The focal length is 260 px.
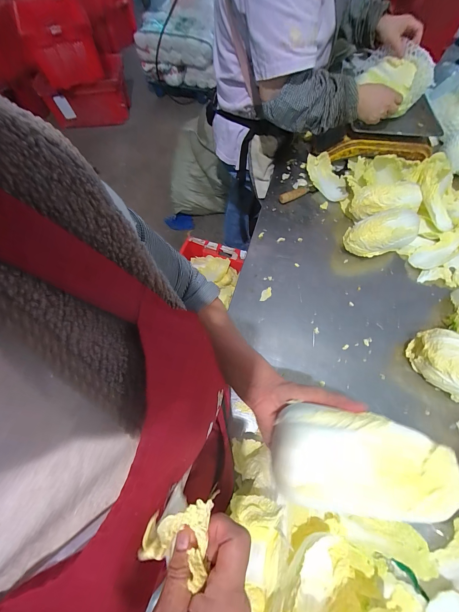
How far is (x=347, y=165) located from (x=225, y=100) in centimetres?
42.6

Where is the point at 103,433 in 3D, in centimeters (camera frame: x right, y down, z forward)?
(-8.7, 8.7, 18.2)

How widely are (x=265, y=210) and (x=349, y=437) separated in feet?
2.206

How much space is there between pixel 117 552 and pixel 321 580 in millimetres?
322

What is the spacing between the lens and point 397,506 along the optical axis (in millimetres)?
222

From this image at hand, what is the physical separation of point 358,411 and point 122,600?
9.60 inches

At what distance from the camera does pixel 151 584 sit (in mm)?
197

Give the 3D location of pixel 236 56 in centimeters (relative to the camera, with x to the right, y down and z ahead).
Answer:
(1.8, -64.5, 67.8)

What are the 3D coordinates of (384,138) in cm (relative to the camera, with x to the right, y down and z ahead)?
(43.8, -47.4, 74.2)

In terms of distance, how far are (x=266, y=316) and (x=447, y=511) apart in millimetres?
421

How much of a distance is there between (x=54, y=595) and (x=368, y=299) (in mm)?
671

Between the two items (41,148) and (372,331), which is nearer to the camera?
(41,148)

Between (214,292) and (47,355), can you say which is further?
(214,292)

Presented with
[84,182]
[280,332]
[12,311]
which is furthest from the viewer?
[280,332]

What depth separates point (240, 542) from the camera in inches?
7.08

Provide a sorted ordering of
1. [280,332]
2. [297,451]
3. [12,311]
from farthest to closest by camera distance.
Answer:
[280,332] → [297,451] → [12,311]

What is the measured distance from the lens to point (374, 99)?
0.658 metres

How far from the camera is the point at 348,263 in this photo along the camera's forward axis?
68.3 centimetres

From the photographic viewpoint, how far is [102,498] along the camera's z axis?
0.178 m

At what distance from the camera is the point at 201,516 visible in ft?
0.620

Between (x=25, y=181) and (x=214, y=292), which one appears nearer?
(x=25, y=181)

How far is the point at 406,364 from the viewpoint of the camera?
567 millimetres

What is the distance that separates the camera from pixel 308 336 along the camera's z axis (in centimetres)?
58.6
